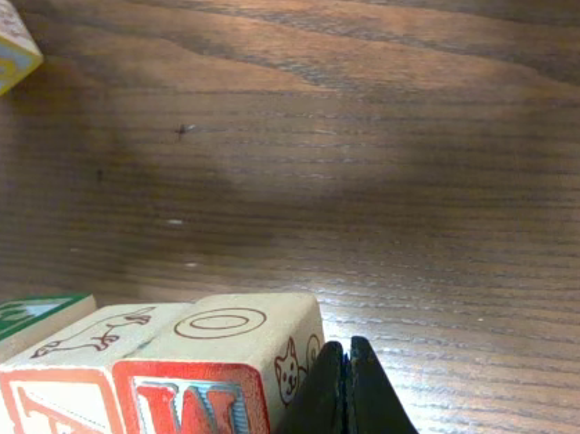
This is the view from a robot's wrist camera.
Question: whats closer to the camera the spot at pixel (x=165, y=317) or the spot at pixel (x=136, y=151)
Answer: the spot at pixel (x=165, y=317)

Question: Camera-wise, the spot at pixel (x=321, y=216) or the spot at pixel (x=172, y=425), which is closer?
Answer: the spot at pixel (x=172, y=425)

Question: Quick one: depth of the spot at pixel (x=457, y=310) (mm)?
Answer: 150 millimeters

Question: Tell me the distance from the camera to the spot at pixel (x=566, y=300). I need it in mm.
Answer: 141 millimeters

Question: Please tell me the depth of the spot at pixel (x=539, y=239) as seen from the camera. I need it in mm.
Answer: 144 millimeters

Question: Distance of the spot at pixel (x=172, y=425) relative to the spot at pixel (x=136, y=151) (mm)?
Answer: 126 millimeters

